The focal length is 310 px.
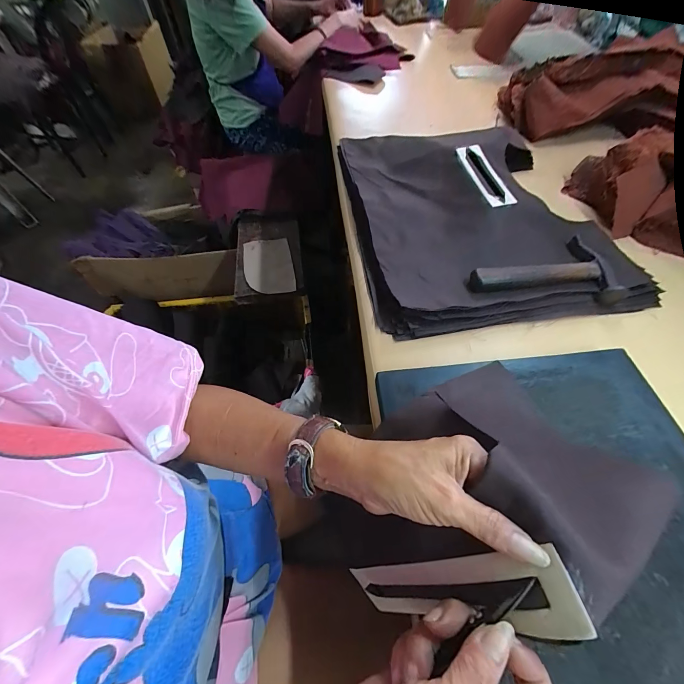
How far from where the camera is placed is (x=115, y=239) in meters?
1.331

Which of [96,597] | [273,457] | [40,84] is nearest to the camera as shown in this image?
[96,597]

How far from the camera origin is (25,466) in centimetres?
13.1

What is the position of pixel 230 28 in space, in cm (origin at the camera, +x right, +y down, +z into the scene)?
(-30.4, -85.4, 84.9)

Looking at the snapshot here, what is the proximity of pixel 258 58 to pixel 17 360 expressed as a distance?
4.185 ft

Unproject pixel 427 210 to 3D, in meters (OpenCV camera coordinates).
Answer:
(0.143, -0.218, 0.517)

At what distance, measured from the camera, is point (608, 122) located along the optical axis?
0.694 m

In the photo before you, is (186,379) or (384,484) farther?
(186,379)

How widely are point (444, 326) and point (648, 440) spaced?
0.229 metres

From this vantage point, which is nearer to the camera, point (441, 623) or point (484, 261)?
point (441, 623)

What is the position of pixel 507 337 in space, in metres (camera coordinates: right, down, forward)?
(0.218, -0.006, 0.410)

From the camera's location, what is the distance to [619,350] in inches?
14.45

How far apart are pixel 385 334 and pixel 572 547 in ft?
0.924

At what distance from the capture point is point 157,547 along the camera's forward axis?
17.1 cm

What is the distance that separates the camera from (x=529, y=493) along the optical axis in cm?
17.5

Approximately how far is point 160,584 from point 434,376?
28.6 cm

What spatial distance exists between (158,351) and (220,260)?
897mm

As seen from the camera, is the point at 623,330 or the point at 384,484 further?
the point at 623,330

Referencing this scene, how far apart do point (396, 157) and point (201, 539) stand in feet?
2.211

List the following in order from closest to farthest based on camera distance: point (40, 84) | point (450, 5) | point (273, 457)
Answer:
point (273, 457) → point (450, 5) → point (40, 84)

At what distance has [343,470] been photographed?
200 millimetres

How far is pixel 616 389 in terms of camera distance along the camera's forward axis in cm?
34.2

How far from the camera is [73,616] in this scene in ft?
0.432
